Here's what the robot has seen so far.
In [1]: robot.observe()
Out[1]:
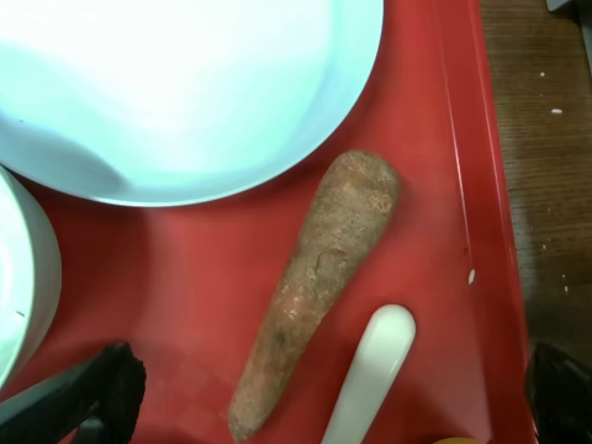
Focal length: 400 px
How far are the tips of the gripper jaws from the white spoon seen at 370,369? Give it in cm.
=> Around 8.4 cm, I'd say.
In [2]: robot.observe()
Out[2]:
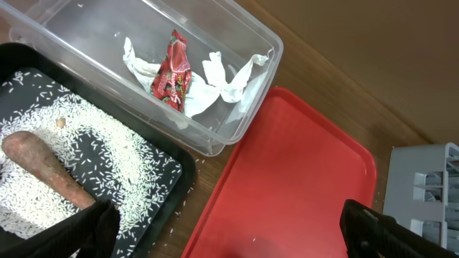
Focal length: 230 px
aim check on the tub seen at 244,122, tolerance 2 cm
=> no
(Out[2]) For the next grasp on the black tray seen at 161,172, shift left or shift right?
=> For the black tray seen at 161,172, it's left.
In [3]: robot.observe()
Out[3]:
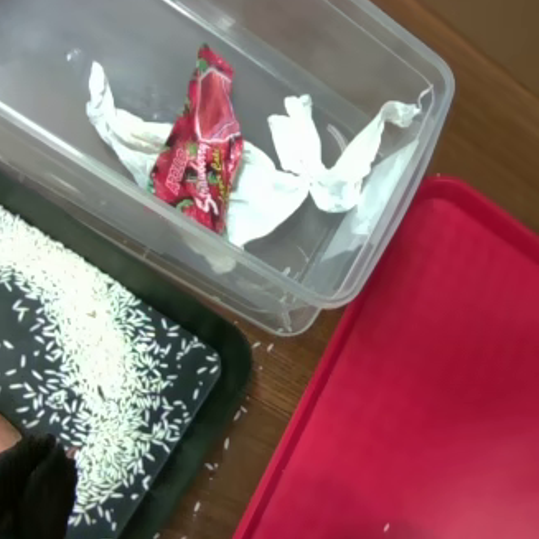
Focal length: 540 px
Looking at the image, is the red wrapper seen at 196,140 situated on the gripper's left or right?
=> I'm going with left.
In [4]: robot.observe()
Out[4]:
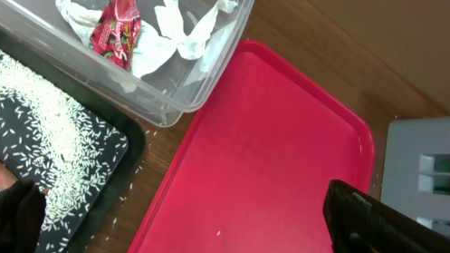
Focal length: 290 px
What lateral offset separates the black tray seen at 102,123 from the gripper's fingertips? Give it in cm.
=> I'd say 9.3 cm to the left.
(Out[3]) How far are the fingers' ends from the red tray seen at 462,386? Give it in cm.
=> 33.1 cm in a straight line.
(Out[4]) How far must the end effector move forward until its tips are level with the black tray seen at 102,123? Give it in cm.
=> Something like 21.4 cm.
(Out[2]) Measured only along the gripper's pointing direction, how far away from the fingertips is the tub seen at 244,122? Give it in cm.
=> 19.3 cm.
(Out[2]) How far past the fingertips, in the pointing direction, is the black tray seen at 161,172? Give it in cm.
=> Approximately 19.7 cm.
